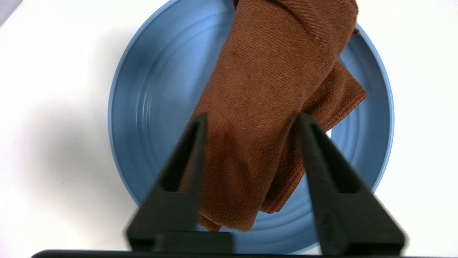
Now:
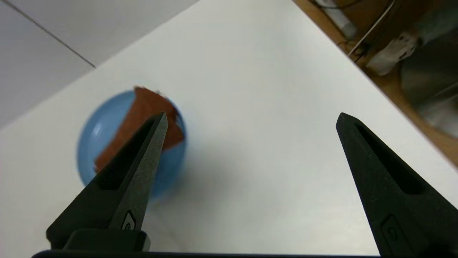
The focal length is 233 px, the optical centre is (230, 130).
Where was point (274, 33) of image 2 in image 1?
out of view
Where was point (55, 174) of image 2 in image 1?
[86, 189]
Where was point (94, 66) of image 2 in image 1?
out of view
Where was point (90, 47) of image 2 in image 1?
out of view
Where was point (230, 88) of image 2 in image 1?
out of view
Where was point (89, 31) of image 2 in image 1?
out of view
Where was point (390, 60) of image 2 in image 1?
out of view
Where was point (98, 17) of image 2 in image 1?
out of view
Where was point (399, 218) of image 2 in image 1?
on the gripper
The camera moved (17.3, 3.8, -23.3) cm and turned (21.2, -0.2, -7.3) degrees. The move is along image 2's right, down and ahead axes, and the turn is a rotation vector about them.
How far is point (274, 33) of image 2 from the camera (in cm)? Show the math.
In image 1: out of view, so can't triangulate
Estimated depth ≈ 44.6 cm
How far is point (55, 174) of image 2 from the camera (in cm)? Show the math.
In image 1: (86, 189)
Lens distortion: small
With the camera's turn undone = (86, 189) rotated by (-21.2, 0.2, 7.3) degrees = (49, 271)
Shift in y = 271 − 174 = 97 px
Pixels from centre = 271 − 130 = 141 px
Depth = (focal length × move down − pixels from centre × move ahead) ÷ shift = (233 × 3.8 − 141 × (-23.3)) ÷ 97 = (885.4 − (-3285.3)) ÷ 97 = 4170.7 ÷ 97 = 43.0 cm
